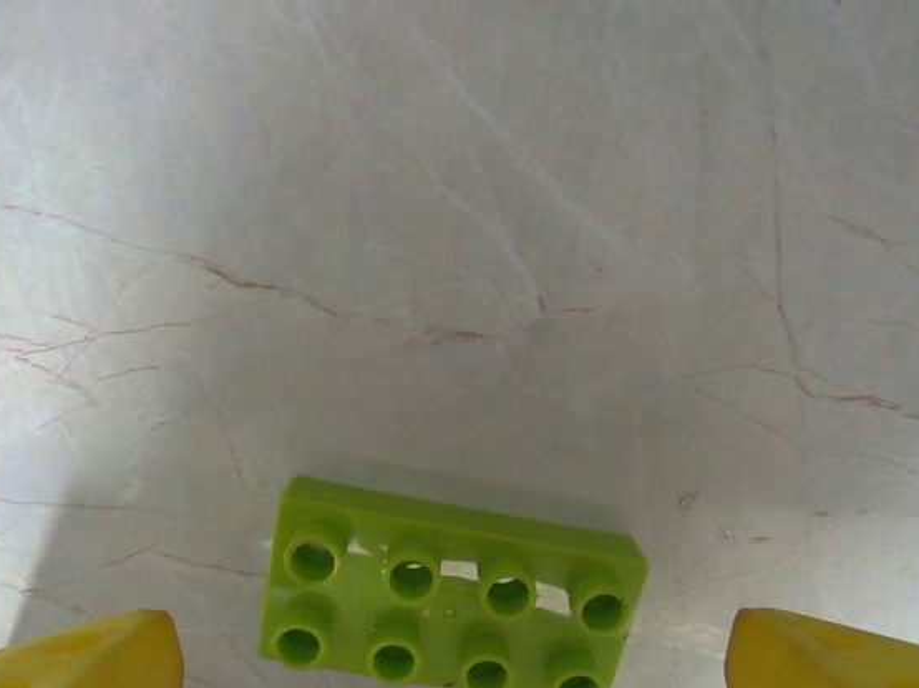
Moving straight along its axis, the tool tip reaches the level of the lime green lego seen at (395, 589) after 1.3 cm.
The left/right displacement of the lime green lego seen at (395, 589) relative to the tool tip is 0.9 cm to the left.
